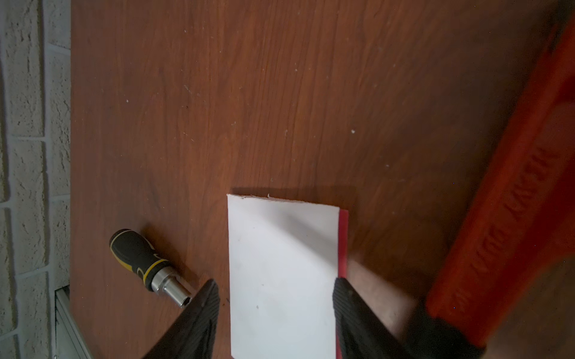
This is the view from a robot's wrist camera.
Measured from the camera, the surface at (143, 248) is 204mm away.
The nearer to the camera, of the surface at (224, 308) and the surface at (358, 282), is the surface at (358, 282).
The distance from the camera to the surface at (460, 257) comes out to 75mm.
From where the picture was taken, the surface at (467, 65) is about 82mm away.
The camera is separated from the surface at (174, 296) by 175mm.
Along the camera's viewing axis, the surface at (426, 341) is 82mm out.
